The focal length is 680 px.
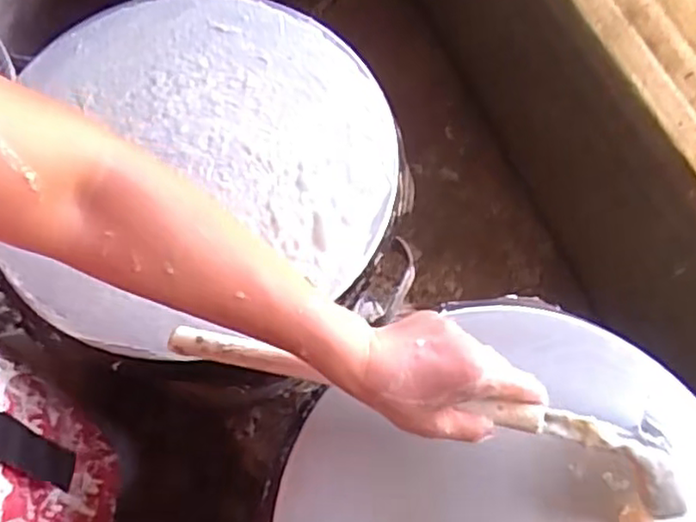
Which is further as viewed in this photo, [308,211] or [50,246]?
[308,211]

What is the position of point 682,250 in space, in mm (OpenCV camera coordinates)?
(563, -20, 1173)

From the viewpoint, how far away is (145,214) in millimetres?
370

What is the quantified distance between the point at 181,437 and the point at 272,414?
32.6cm

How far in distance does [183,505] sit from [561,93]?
3.562ft

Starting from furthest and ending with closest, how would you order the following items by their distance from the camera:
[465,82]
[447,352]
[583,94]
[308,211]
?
[465,82] > [583,94] > [308,211] > [447,352]

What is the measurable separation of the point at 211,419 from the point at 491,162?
837 millimetres

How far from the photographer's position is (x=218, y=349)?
49.5cm

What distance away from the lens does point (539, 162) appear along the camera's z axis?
1537 millimetres

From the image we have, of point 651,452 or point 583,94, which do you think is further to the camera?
point 583,94

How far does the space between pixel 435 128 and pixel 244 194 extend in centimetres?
120.7

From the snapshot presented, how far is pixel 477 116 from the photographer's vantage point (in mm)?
1687

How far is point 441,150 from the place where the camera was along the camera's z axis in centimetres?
169.5

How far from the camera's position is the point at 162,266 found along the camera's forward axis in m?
0.383

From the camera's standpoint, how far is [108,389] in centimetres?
117.3

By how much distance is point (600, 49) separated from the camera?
120.3 cm

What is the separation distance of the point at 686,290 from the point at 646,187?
7.65 inches

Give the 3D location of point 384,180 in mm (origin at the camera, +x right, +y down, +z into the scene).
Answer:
(34, -76, 624)

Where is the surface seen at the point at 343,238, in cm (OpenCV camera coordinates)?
(-0.4, -2.0, 59.6)

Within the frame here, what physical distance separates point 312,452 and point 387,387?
5.58 inches

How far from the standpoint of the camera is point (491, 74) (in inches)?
64.95

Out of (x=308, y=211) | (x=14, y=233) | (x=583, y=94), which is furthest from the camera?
(x=583, y=94)

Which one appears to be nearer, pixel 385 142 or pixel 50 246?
pixel 50 246
